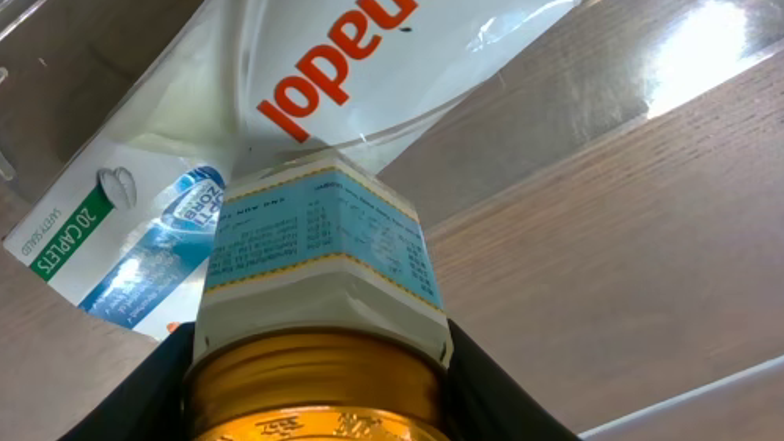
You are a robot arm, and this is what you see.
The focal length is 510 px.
How much distance separates the camera from the gold-lidded jar @ column 311, row 386? Roughly is fine. Reply in plain English.
The depth is 6 cm.
